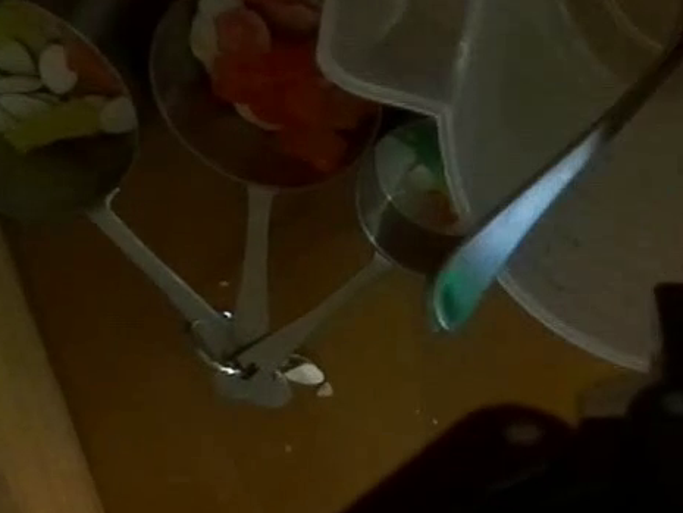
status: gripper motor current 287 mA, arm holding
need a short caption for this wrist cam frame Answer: Measuring cups holding colorful pieces, joined by a ring, lie on a brownish surface beside a translucent plastic item.
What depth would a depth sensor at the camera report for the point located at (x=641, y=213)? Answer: Somewhere near 27.4 cm.
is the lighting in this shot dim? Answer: Yes, the scene is quite dark overall.
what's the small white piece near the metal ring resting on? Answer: the brownish surface
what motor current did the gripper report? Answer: 287 mA
